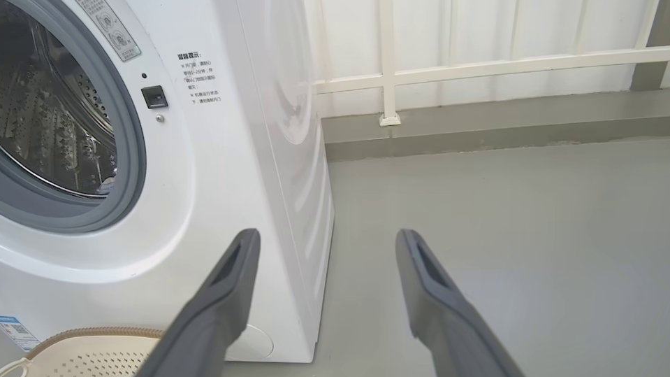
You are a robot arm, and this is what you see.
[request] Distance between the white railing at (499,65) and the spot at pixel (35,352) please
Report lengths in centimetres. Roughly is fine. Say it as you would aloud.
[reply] one hundred twenty-seven centimetres
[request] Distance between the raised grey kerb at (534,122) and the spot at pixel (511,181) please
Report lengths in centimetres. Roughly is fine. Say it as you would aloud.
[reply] twenty-six centimetres
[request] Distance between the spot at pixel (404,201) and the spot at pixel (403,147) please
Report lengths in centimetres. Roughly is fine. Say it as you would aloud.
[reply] twenty-five centimetres
